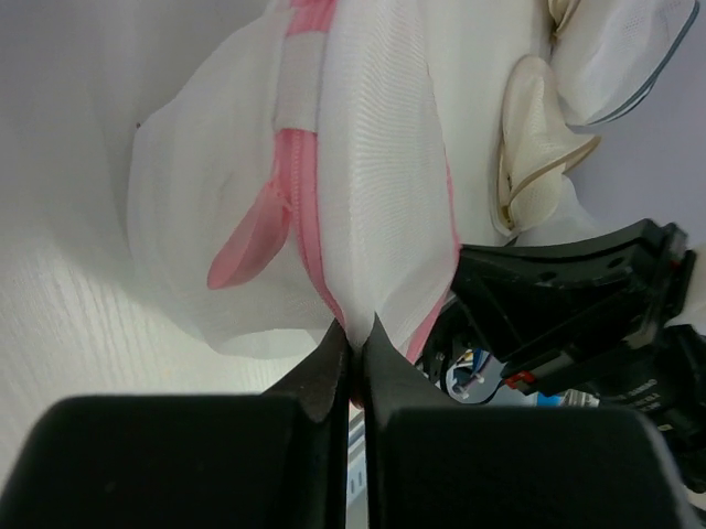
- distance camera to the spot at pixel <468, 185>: 45.6 centimetres
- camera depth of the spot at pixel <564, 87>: 52.4 centimetres
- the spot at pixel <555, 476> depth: 3.0 centimetres
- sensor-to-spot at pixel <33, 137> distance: 16.3 centimetres
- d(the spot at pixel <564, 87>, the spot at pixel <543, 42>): 6.5 centimetres
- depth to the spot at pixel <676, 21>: 49.5 centimetres
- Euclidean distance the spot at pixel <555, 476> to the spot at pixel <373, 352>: 7.6 centimetres
